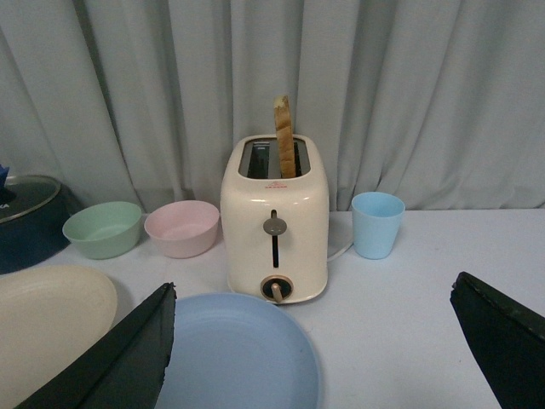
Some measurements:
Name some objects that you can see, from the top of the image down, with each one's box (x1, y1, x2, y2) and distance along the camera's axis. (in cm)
- gray curtain: [0, 0, 545, 211], 49.6 cm
- bread slice: [274, 95, 296, 178], 40.1 cm
- cream toaster: [221, 135, 329, 303], 34.6 cm
- dark blue pot: [0, 176, 69, 274], 48.9 cm
- blue cup: [352, 192, 405, 260], 52.5 cm
- pink bowl: [144, 200, 220, 258], 58.6 cm
- green bowl: [63, 201, 142, 259], 58.4 cm
- beige plate: [0, 266, 118, 409], 42.2 cm
- blue plate: [156, 293, 321, 409], 37.6 cm

